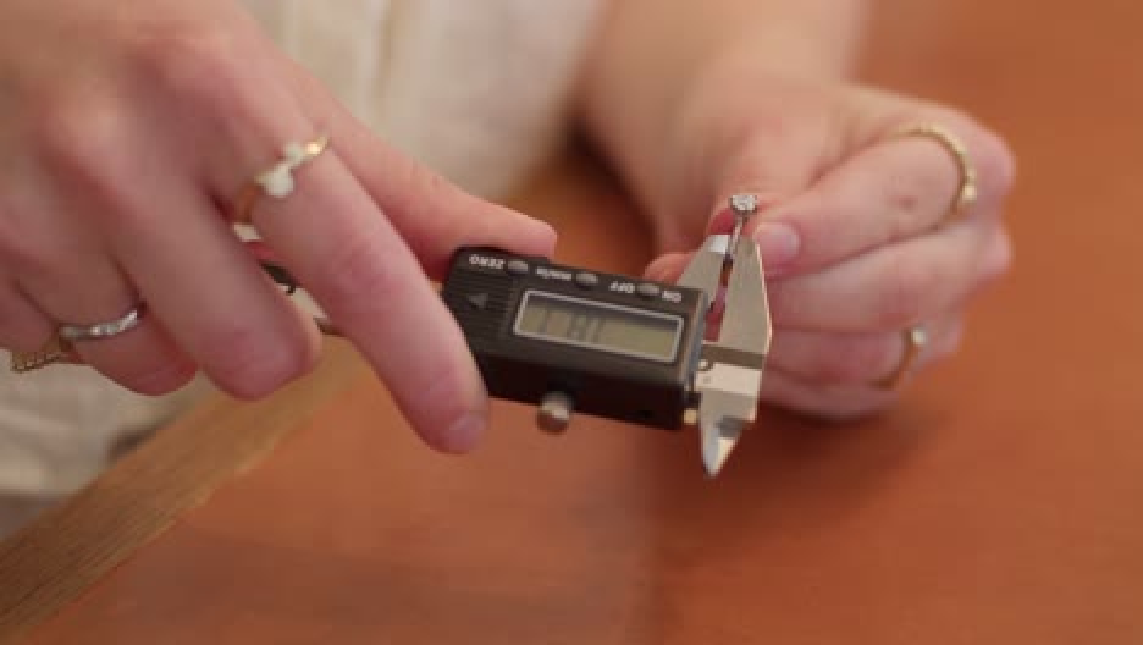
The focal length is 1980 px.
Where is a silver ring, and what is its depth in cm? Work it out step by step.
Position in the image: (101, 328)
Opposite edges: (59, 335), (140, 318)
Span in pixels = √((140 - 59)² + (335 - 318)²) = 83 px
Actual span ≈ 1.6 cm
Distance = focal length · actual span / span in pixels = 1980 · 1.6 / 83 = 38.2 cm
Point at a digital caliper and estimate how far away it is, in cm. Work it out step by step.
Position in the image: (619, 338)
Opposite edges: (267, 269), (765, 353)
Span in pixels = √((765 - 267)² + (353 - 269)²) = 505 px
Actual span ≈ 10.3 cm
Distance = focal length · actual span / span in pixels = 1980 · 10.3 / 505 = 40.4 cm
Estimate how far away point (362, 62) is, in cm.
54.0
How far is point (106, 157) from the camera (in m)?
0.365
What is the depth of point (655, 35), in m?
0.596
